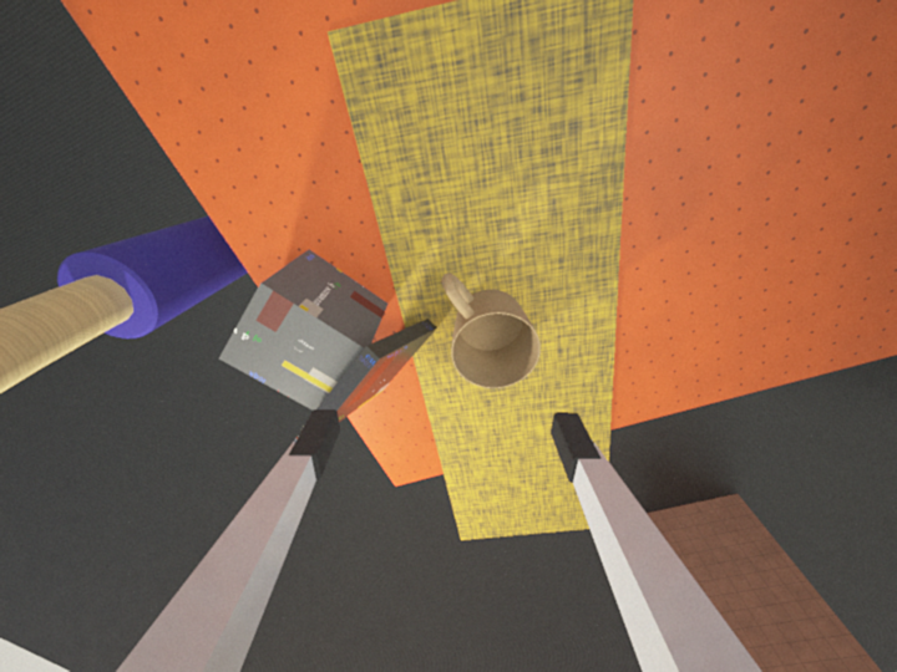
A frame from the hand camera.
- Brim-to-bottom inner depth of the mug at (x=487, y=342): 0.06 m
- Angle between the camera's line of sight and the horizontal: 62°
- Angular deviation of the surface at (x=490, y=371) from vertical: 3°
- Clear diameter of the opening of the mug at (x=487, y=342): 0.08 m
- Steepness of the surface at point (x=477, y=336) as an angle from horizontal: 0°
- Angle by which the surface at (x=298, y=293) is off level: 90°
